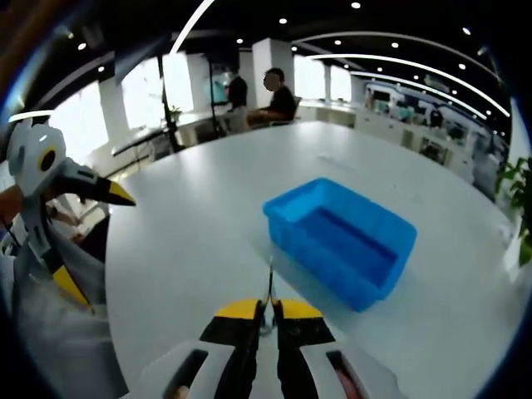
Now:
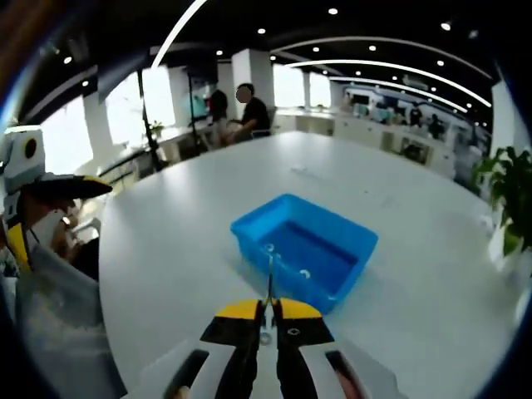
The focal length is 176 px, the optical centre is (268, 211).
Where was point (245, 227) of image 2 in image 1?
[279, 208]
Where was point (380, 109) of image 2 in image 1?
[400, 107]
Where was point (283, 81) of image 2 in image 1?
[303, 72]
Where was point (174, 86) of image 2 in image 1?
[193, 71]
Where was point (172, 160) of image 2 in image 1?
[189, 144]
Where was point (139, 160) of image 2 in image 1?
[156, 143]
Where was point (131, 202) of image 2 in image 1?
[147, 183]
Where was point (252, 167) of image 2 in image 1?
[277, 152]
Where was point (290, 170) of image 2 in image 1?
[317, 158]
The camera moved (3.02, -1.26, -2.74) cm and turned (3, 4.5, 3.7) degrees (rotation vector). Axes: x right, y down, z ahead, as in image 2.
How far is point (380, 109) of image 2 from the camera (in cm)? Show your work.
Same point in image 1: (400, 107)
Lens distortion: too large to triangulate
Depth ≈ 358.1 cm
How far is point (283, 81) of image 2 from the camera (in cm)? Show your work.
Same point in image 1: (303, 72)
Lens distortion: too large to triangulate
Depth ≈ 377.6 cm
